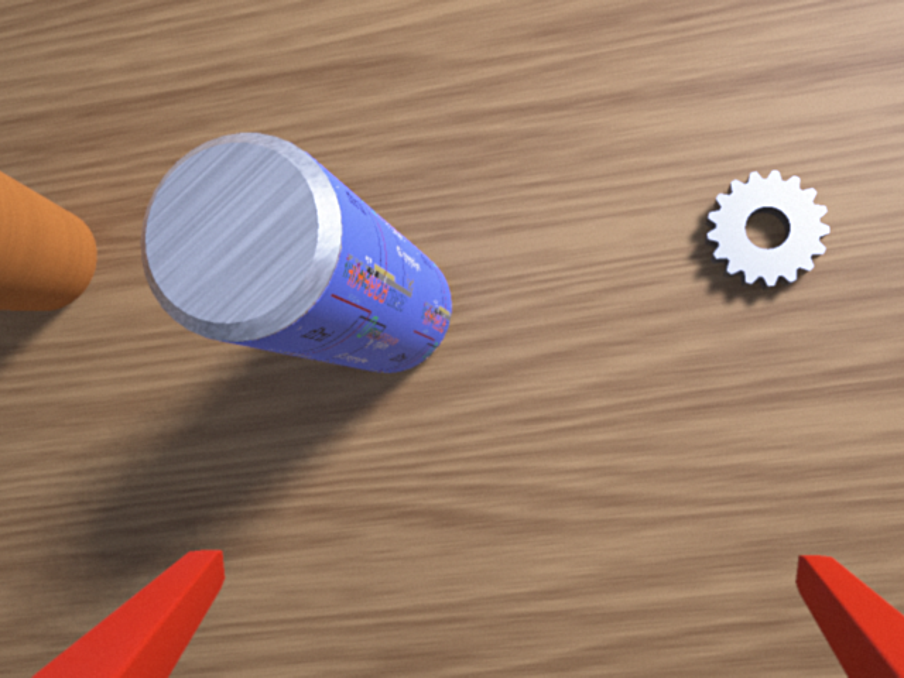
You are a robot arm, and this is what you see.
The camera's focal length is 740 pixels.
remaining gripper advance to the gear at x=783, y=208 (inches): 7.5
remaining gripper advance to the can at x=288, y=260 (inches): 3.1
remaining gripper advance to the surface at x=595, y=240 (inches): 8.1
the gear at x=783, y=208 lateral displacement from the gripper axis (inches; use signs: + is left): -4.1
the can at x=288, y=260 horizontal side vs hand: left
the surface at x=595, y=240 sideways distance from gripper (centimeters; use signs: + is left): -3.4
